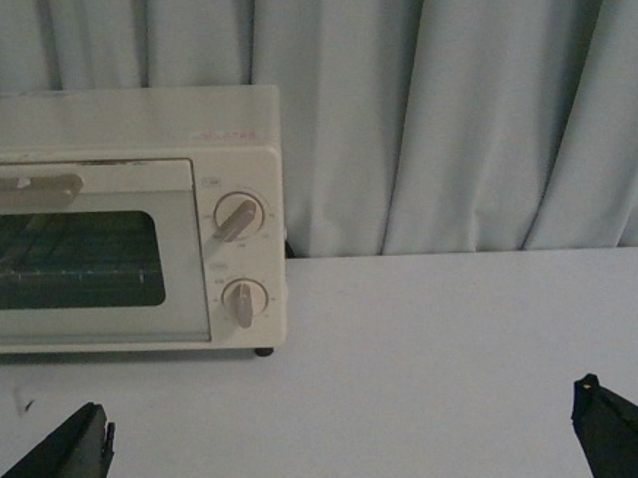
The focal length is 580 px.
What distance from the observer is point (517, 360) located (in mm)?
521

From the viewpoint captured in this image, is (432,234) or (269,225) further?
(432,234)

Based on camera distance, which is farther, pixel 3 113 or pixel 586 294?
pixel 586 294

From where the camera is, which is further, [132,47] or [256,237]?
[132,47]

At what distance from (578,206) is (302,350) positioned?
0.340 meters

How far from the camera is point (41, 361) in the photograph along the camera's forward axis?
48.8 centimetres

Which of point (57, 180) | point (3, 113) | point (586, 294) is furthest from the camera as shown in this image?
point (586, 294)

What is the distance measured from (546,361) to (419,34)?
0.310 metres

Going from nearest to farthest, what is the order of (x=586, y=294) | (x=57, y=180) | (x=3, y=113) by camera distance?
(x=57, y=180)
(x=3, y=113)
(x=586, y=294)

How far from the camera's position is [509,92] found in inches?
22.56

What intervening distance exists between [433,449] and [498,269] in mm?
278

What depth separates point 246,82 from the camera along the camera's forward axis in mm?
541

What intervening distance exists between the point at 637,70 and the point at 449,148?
17.7cm

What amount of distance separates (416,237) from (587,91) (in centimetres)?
21.2

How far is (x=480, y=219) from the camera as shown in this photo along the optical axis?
64.7 centimetres

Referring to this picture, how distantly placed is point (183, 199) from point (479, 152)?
0.317m

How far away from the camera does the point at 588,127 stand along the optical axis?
0.592m

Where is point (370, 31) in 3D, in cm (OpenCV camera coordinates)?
(4.5, -18.3, 53.2)

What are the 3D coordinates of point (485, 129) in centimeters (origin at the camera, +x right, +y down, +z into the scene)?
(15.8, -10.4, 58.1)

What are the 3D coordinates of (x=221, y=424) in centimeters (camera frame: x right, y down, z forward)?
(-7.5, 14.3, 43.5)

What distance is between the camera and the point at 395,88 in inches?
22.22

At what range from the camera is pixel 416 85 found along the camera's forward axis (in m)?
0.553

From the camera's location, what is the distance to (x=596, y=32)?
1.811ft
